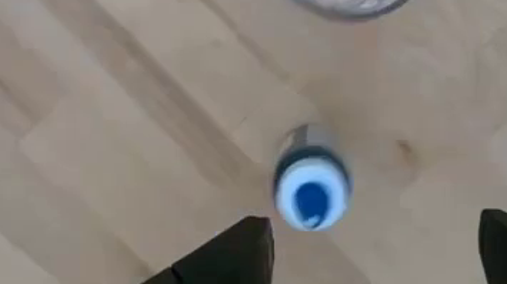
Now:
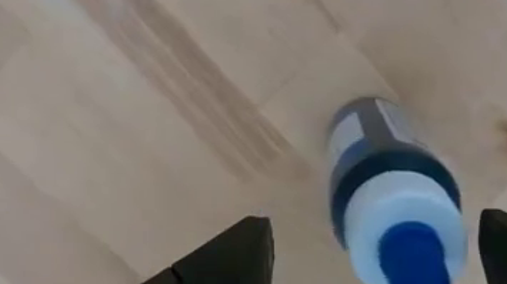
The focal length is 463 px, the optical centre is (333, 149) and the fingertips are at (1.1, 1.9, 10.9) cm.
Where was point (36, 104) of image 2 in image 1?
[72, 137]
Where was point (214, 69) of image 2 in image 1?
[198, 109]
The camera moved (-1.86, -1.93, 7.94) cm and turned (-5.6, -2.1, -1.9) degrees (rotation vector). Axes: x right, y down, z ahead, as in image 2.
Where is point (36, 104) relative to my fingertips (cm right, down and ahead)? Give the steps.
Match in image 1: (72, 137)
Lens distortion: small
Corrected for the turn = (72, 137) rotated by (5.6, 2.1, 1.9) degrees = (93, 84)
Disparity in x = 93 − 36 = 57 px
Pixels from centre = 93 − 333 = -240 px
Depth = (focal length × move right − pixels from centre × move ahead) ÷ disparity = (463 × (-1.86) − (-240) × 7.94) ÷ 57 = (-861.18 − (-1905.6)) ÷ 57 = 1044.42 ÷ 57 = 18.3 cm
Right of the camera = (x − centre x) × depth ÷ focal length = (36 − 333) × 18.3 ÷ 463 = -11.7 cm
Down from the camera = (y − centre y) × depth ÷ focal length = (104 − 149) × 18.3 ÷ 463 = -1.8 cm
Offset = (right, down, depth) − fingertips = (-11.7, -1.8, 18.3) − (1.1, 1.9, 10.9) = (-12.8, -3.7, 7.4) cm
Is that point where the fingertips would close? no
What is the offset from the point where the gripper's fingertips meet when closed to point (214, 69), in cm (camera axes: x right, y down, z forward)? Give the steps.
Match in image 1: (198, 109)
Lens distortion: small
Corrected for the turn = (198, 109) rotated by (5.6, 2.1, 1.9) degrees = (217, 59)
Disparity in y = 59 − 69 = -10 px
Pixels from centre = 59 − 149 = -90 px
Depth = (focal length × move down − pixels from centre × move ahead) ÷ disparity = (463 × (-1.93) − (-90) × 7.94) ÷ (-10) = (-893.59 − (-714.6)) ÷ (-10) = -178.99 ÷ (-10) = 17.9 cm
Right of the camera = (x − centre x) × depth ÷ focal length = (214 − 333) × 17.9 ÷ 463 = -4.6 cm
Down from the camera = (y − centre y) × depth ÷ focal length = (69 − 149) × 17.9 ÷ 463 = -3.1 cm
Offset = (right, down, depth) − fingertips = (-4.6, -3.1, 17.9) − (1.1, 1.9, 10.9) = (-5.7, -5.0, 7.0) cm
Is that point where the fingertips would close? no
